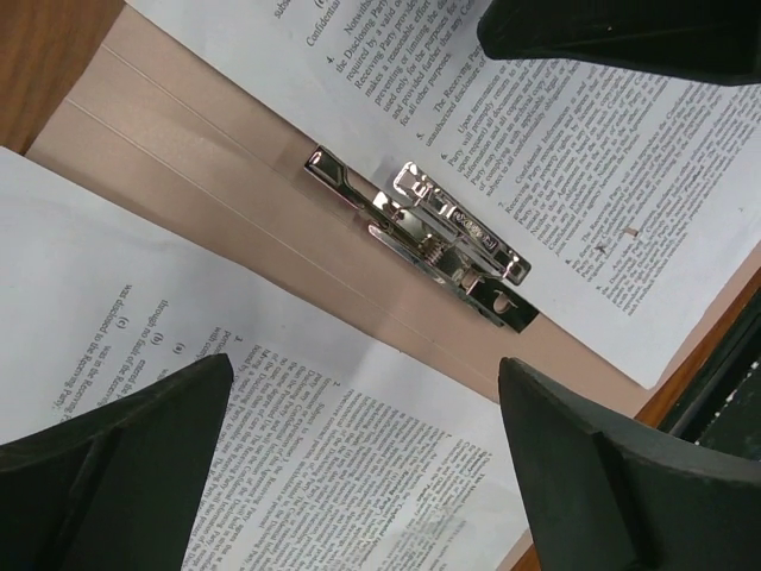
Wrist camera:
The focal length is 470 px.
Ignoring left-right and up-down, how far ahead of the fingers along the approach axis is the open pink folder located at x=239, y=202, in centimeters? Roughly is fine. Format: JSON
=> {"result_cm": 6}
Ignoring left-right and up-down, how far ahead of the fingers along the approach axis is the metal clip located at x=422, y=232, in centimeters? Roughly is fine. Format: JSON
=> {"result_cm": 6}
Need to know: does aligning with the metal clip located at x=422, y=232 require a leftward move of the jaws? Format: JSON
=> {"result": false}
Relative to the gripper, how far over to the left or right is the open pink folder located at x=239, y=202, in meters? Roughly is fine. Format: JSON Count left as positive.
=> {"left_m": 0.05}
